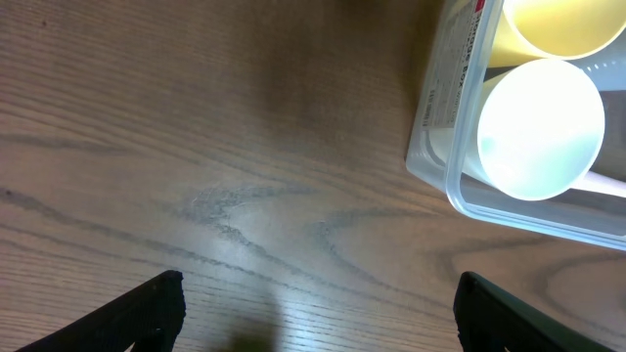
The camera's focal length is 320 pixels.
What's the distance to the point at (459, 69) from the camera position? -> Around 187 millimeters.
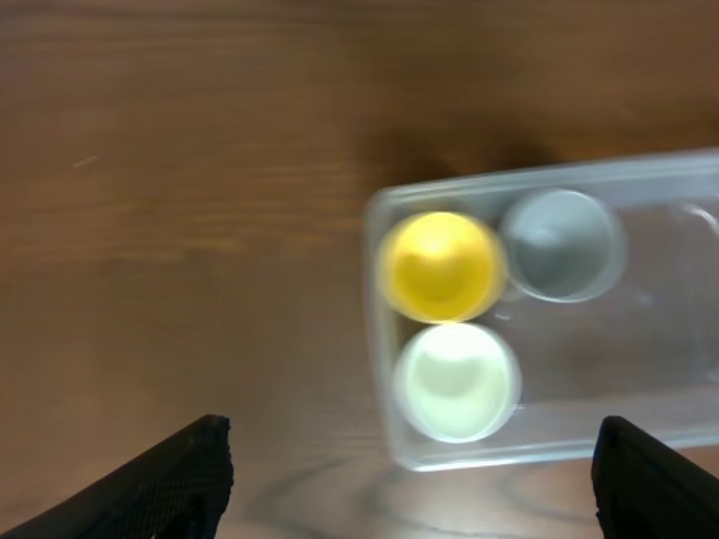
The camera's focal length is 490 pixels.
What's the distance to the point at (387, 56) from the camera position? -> Around 435 millimeters.
